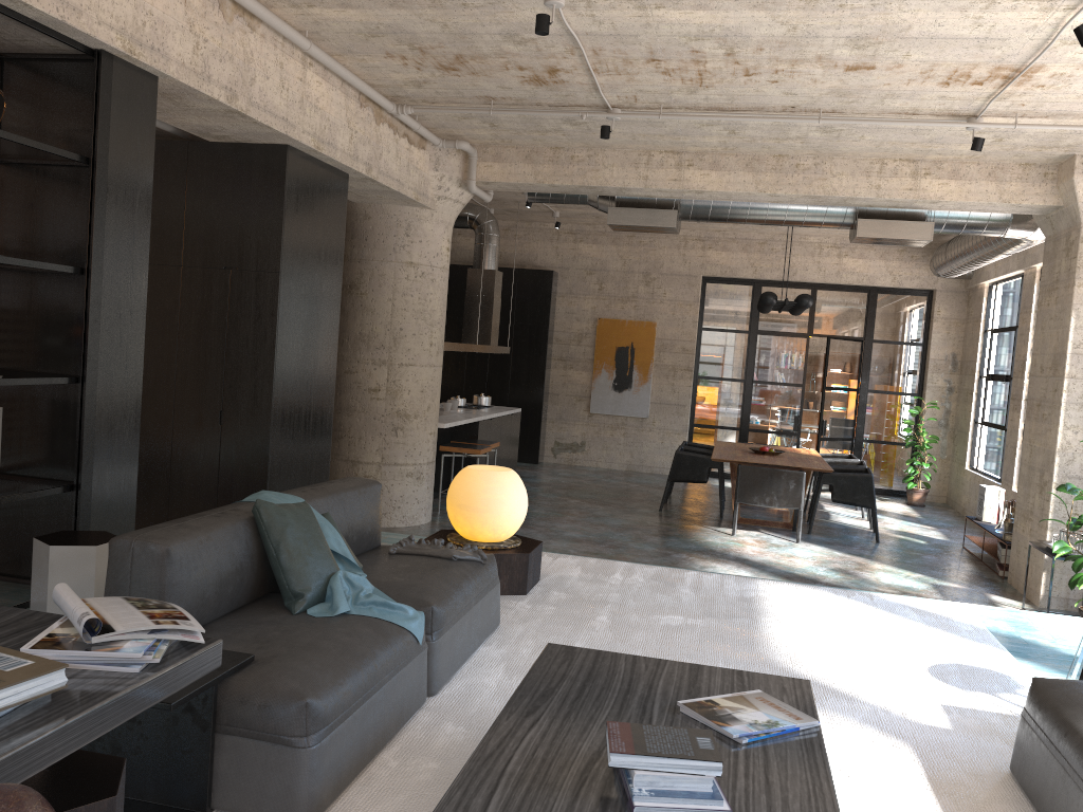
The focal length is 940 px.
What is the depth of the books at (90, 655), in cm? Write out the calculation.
Opposite edges: (22, 652), (161, 648)
True span ≈ 32.7 cm
Apparent span = √((161 - 22)² + (652 - 648)²) = 139 px
Depth = focal length · true span / apparent span = 940 · 32.7 / 139 = 221.1 cm
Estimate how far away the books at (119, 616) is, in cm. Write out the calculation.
Opposite edges: (55, 602), (204, 629)
True span ≈ 37.0 cm
Apparent span = √((204 - 55)² + (629 - 602)²) = 151 px
Depth = focal length · true span / apparent span = 940 · 37.0 / 151 = 230.3 cm
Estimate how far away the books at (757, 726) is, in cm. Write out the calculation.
Opposite edges: (681, 711), (819, 724)
True span ≈ 40.6 cm
Apparent span = √((819 - 681)² + (724 - 711)²) = 139 px
Depth = focal length · true span / apparent span = 940 · 40.6 / 139 = 274.6 cm
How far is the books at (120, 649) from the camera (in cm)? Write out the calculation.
Opposite edges: (58, 658), (164, 653)
True span ≈ 25.2 cm
Apparent span = √((164 - 58)² + (658 - 653)²) = 106 px
Depth = focal length · true span / apparent span = 940 · 25.2 / 106 = 223.5 cm
